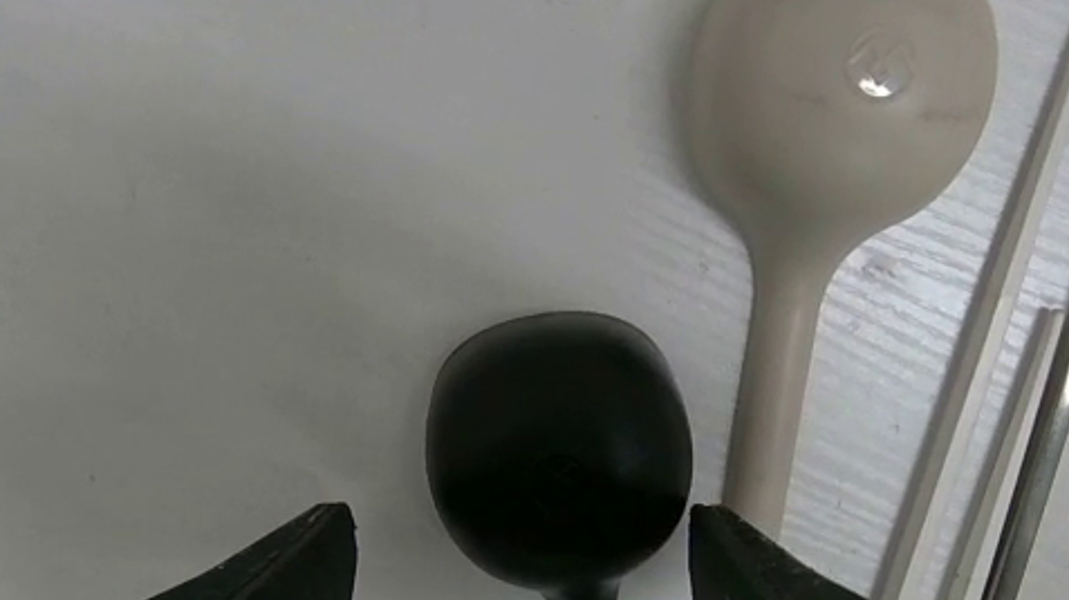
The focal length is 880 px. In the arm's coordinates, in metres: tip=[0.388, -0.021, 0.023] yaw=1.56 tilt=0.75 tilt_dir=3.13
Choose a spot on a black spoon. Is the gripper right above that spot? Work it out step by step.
Black spoon: pixel (559, 437)
Going straight down, the gripper lands at: (514, 524)
Error right in the picture: about 0.008 m
Error up in the picture: about 0.017 m
Picture right, in the arm's axes = (cos(yaw), sin(yaw)) = (cos(1.56), sin(1.56)) = (0.011, 1.000)
Picture up, in the arm's axes = (-sin(yaw), cos(yaw)) = (-1.000, 0.011)
Move = error right * picture right + error up * picture up = 0.008 * (0.011, 1.000) + 0.017 * (-1.000, 0.011) = (-0.017, 0.008) m
Target = tip + move = (0.388, -0.021) + (-0.017, 0.008) = (0.371, -0.013) m
Length of the move = sqrt((-0.017)^2 + 0.008^2) = 0.019 m
Lined up (within 0.02 m)? 0.019 < 0.02, so yes
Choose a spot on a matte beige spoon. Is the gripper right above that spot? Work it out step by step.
Matte beige spoon: pixel (843, 63)
Going straight down, the gripper lands at: (514, 524)
Error right in the picture: about 0.047 m
Error up in the picture: about 0.071 m
Picture right, in the arm's axes = (cos(yaw), sin(yaw)) = (cos(1.56), sin(1.56)) = (0.011, 1.000)
Picture up, in the arm's axes = (-sin(yaw), cos(yaw)) = (-1.000, 0.011)
Move = error right * picture right + error up * picture up = 0.047 * (0.011, 1.000) + 0.071 * (-1.000, 0.011) = (-0.070, 0.048) m
Target = tip + move = (0.388, -0.021) + (-0.070, 0.048) = (0.318, 0.027) m
Length of the move = sqrt((-0.070)^2 + 0.048^2) = 0.085 m
Lined up (within 0.02 m)? 0.085 >= 0.02, so no
